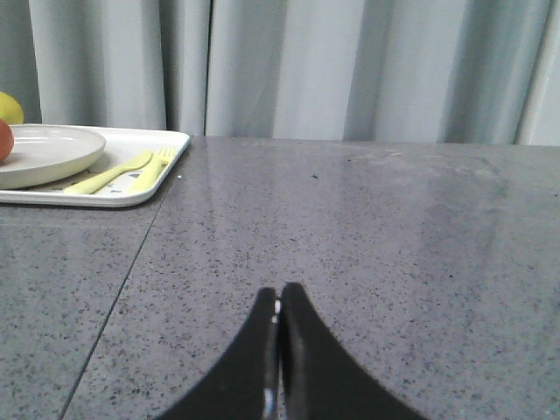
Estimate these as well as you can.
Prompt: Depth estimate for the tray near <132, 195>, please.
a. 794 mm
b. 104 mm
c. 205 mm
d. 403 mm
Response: d

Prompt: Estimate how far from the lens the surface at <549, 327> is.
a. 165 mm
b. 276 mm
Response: b

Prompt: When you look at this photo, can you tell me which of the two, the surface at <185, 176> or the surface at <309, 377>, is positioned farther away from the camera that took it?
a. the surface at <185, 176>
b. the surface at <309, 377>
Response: a

